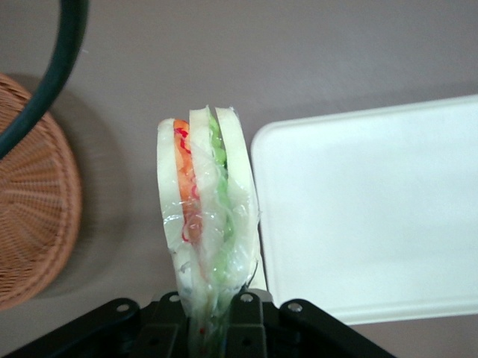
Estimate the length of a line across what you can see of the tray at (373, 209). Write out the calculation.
Actual size ≈ 27.1 cm
Edges: (363, 111), (382, 321)
Size in the image = √((382 − 363)² + (321 − 111)²) = 211 px
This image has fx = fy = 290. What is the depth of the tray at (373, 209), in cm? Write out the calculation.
Distance from the camera = focal length × actual size ÷ size in the image = 290 × 27.1 ÷ 211 = 37.2 cm
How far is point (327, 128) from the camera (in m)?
0.350
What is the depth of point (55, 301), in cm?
39.5
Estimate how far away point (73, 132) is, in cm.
36.6
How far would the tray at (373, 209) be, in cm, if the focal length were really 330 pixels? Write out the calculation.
Distance from the camera = focal length × actual size ÷ size in the image = 330 × 27.1 ÷ 211 = 42.4 cm
